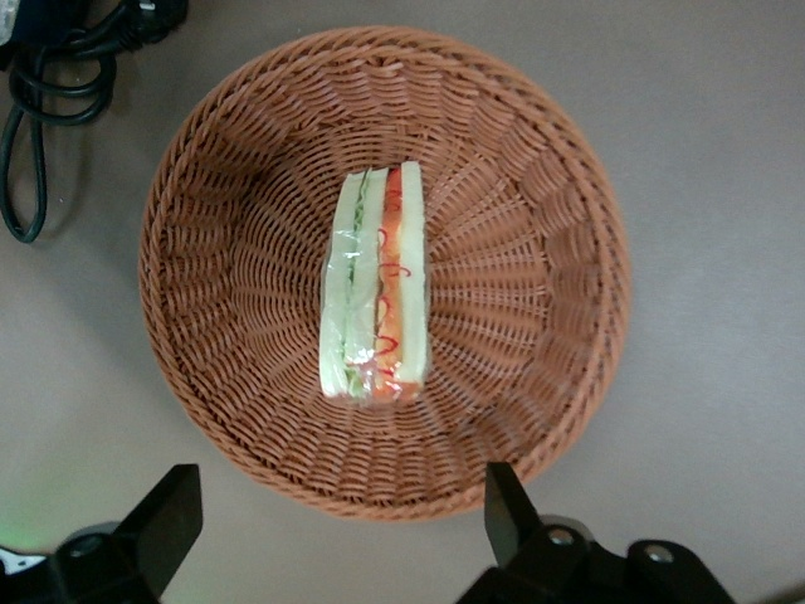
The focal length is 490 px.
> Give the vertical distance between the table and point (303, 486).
It's 55 millimetres up.
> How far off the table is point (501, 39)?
Its height is 0 millimetres.
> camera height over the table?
The camera is at 324 millimetres.
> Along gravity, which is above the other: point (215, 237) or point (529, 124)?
It's point (529, 124).
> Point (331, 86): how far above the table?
Its height is 39 millimetres.
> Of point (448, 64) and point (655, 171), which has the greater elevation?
Point (448, 64) is higher.
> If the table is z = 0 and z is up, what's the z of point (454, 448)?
Its height is 25 millimetres.
